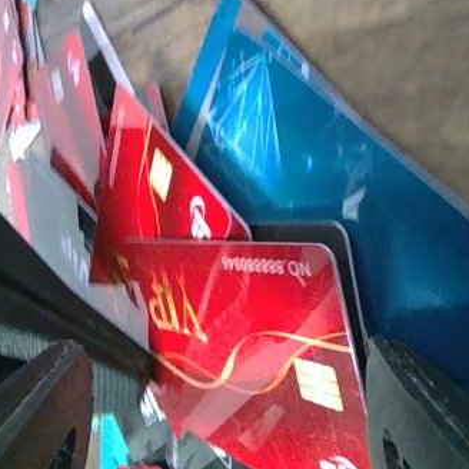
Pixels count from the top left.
find the forward offset of the blue card at (379,216) from the fingertips along the gripper's pointing direction
In mm, please. Just the number.
10
distance left right from fingers to the blue card at (379,216)? In mm, please.
right 25
How far vertically does the blue card at (379,216) sit from the gripper's forward line, in the gripper's own frame? In mm, please.
up 25
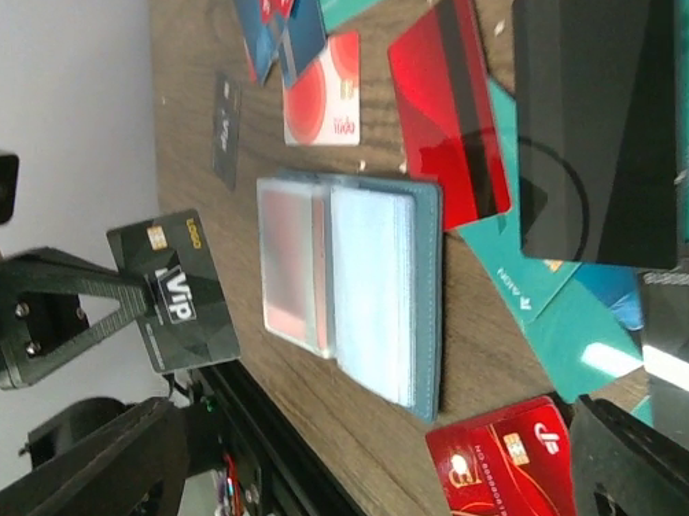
find the forward offset of the black VIP card at (184,310) from the fingertips along the gripper's pointing direction
In mm, please. Just the number.
173
distance left right from fingers to the black VIP card at (184,310)? In mm, please.
left 104
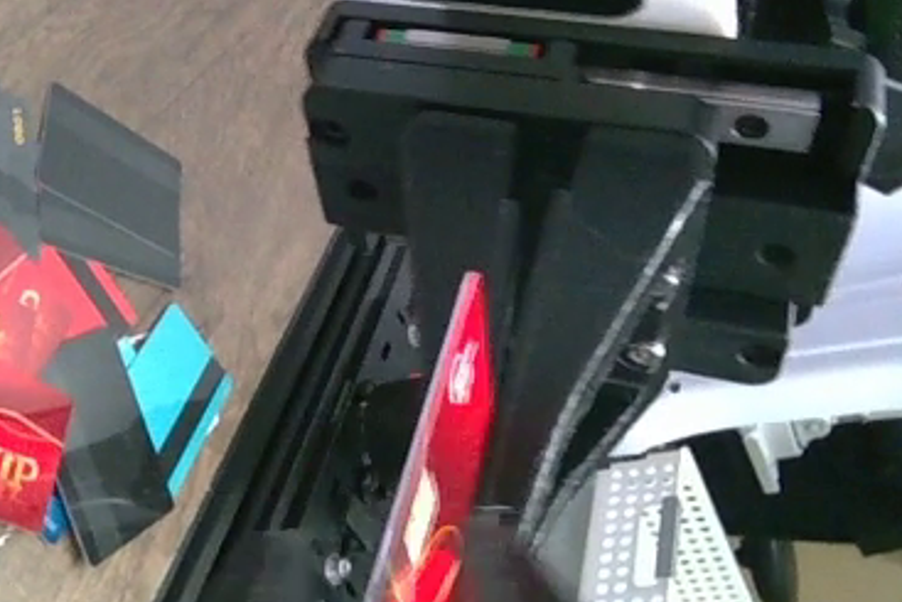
find the forward offset of the red card at (438,473) from the fingertips along the gripper's pointing direction
In mm, please. Just the number.
16
distance left right from fingers to the red card at (438,473)? In mm, please.
right 6
